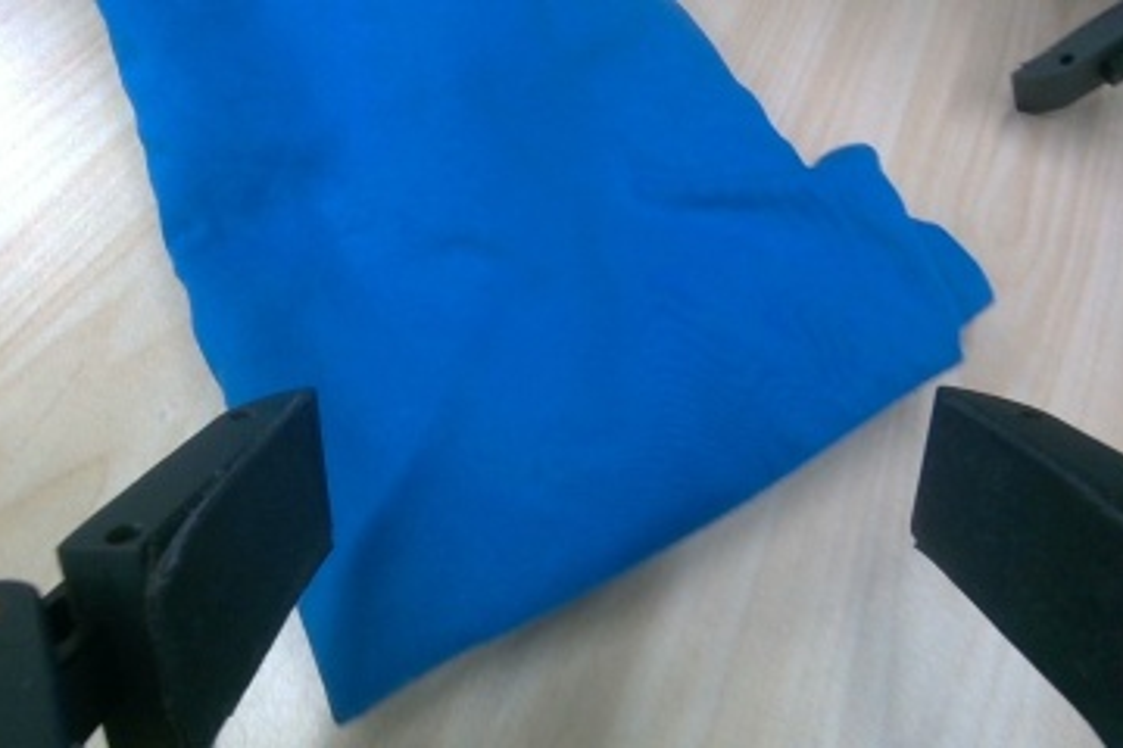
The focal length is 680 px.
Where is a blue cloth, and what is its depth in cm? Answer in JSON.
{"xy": [513, 241], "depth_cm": 16.1}
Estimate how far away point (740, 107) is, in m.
0.186
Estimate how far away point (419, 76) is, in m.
0.178
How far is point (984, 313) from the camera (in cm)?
17.0
